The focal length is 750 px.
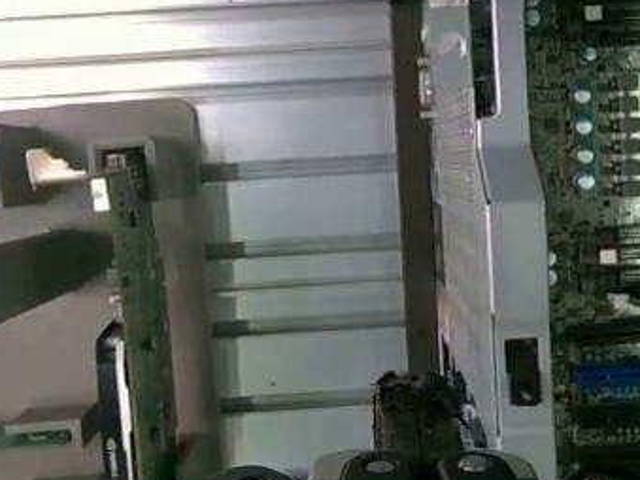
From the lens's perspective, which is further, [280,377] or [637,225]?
[280,377]

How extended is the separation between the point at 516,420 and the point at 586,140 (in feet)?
0.598

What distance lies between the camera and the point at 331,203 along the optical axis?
0.378 m

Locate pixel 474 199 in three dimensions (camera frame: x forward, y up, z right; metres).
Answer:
(0.228, 0.013, 0.048)

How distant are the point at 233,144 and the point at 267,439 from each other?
0.152m

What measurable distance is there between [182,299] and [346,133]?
117 millimetres

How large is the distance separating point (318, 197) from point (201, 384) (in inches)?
4.36

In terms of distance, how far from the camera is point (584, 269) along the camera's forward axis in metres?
0.355

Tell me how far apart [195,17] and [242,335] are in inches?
6.39

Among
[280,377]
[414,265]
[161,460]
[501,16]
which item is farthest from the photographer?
[280,377]

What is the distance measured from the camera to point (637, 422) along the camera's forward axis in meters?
0.364

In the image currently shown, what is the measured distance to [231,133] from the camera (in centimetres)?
37.8

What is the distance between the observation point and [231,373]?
15.40 inches

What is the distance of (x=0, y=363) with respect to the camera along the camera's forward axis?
390 mm

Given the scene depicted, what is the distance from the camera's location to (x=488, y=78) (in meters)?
0.219

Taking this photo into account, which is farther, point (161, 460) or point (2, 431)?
point (2, 431)

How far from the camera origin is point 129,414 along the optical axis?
311 mm

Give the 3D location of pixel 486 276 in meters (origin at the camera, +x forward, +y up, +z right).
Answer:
(0.217, -0.011, 0.049)

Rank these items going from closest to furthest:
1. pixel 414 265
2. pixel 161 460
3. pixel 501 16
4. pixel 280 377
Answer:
pixel 501 16
pixel 161 460
pixel 414 265
pixel 280 377

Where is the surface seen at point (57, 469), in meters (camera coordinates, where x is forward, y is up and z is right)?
(0.391, -0.114, -0.130)

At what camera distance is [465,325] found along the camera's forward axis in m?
0.270

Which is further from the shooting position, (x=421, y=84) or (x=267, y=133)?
(x=267, y=133)

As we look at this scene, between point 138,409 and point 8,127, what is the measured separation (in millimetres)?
143
